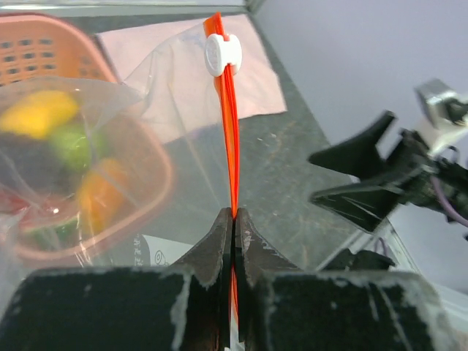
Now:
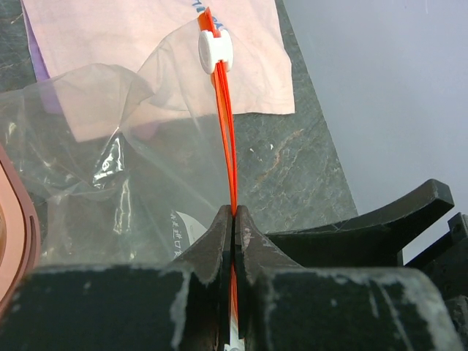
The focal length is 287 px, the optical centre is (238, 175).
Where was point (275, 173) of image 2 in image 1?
[279, 153]
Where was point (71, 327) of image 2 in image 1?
on the gripper
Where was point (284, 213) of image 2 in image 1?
[290, 179]
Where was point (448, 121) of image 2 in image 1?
[393, 95]
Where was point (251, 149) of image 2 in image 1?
[259, 139]
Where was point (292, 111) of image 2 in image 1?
[284, 109]
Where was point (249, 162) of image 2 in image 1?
[259, 147]
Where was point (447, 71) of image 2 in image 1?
[384, 62]
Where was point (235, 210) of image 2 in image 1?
on the gripper
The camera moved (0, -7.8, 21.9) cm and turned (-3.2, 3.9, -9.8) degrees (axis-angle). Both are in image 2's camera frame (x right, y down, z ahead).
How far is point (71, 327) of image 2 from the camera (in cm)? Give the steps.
In image 1: it moves with the camera, so can't triangulate
Depth ≈ 2.9 cm
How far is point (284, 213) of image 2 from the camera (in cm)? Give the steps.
In image 1: (290, 179)
Lens distortion: small
Corrected for the turn = (290, 179) rotated by (3.2, -3.9, 9.8) degrees = (270, 170)
Parallax in y = 170 - 213 = -43 px
Pixels from centre = 170 - 175 = -5 px
Depth = (focal length · move down - pixels from centre · move ahead) / parallax = (287 · (-7.8) - (-5) · 21.9) / (-43) = (-2238.6 - (-109.5)) / (-43) = -2129.1 / (-43) = 49.5 cm
